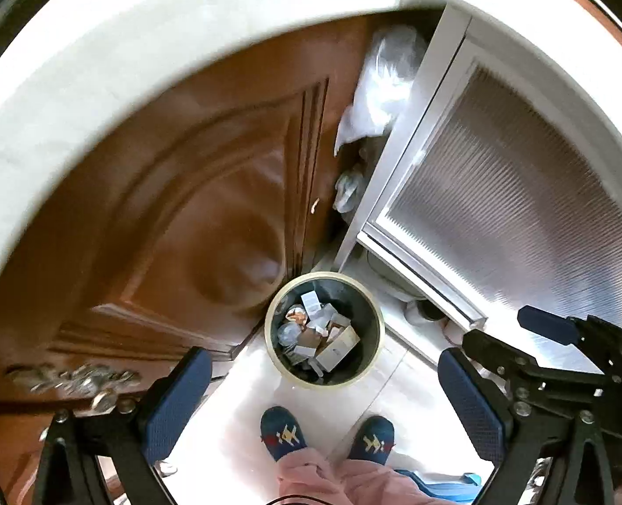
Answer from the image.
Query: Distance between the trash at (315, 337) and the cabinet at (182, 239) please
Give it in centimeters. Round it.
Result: The distance of the trash at (315, 337) from the cabinet at (182, 239) is about 50 cm.
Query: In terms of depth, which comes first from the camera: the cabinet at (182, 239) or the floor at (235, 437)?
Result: Looking at the cabinet at (182, 239) and the floor at (235, 437), what sits nearer the lens is the cabinet.
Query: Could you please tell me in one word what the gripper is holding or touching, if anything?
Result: Nothing
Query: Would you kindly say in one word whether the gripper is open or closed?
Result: Open
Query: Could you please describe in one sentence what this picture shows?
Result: A view from above shows a round bin with boxes and other waste in it on a light tiled floor, between a brown paneled wooden door and a cabinet with a ribbed translucent panel, with a person's feet in dark blue shoes and black gripper jaws at the sides.
